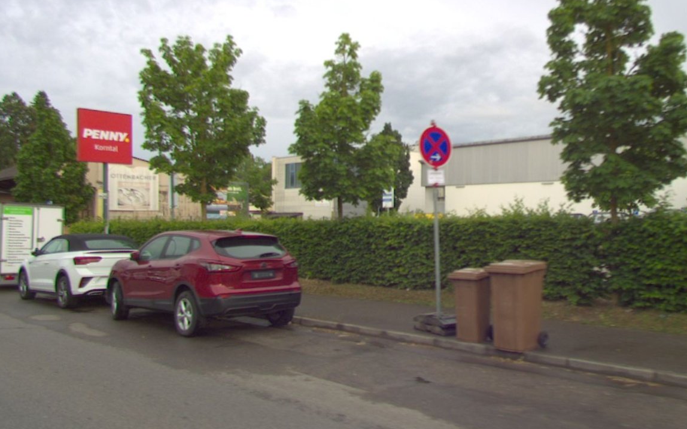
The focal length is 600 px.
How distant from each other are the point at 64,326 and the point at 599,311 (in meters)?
8.88

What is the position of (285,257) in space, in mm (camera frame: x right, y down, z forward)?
(-904, 664, 9734)

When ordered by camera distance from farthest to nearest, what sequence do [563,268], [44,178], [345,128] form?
[44,178], [345,128], [563,268]

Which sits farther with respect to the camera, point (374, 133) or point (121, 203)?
point (121, 203)

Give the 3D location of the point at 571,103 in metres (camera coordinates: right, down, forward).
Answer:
(3.49, -1.67, 8.78)

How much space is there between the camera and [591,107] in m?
8.96

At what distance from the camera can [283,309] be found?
31.4 ft

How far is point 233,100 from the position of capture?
775 inches

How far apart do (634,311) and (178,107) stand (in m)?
16.1

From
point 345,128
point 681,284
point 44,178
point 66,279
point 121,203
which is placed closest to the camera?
point 681,284

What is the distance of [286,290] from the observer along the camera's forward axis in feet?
31.4

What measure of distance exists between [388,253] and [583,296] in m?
4.46

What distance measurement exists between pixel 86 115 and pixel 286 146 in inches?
568

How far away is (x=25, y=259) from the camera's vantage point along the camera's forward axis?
1513 centimetres

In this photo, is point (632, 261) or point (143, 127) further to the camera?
point (143, 127)

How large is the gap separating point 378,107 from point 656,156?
7.02 meters

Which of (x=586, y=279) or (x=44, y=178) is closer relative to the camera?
(x=586, y=279)

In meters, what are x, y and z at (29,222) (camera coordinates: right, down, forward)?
(-8.49, 0.22, 17.75)

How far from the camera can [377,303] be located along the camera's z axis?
37.6 ft

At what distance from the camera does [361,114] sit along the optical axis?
14.1m

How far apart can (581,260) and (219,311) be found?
5.76 metres

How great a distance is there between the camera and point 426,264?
12.1 metres

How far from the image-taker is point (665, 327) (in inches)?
307
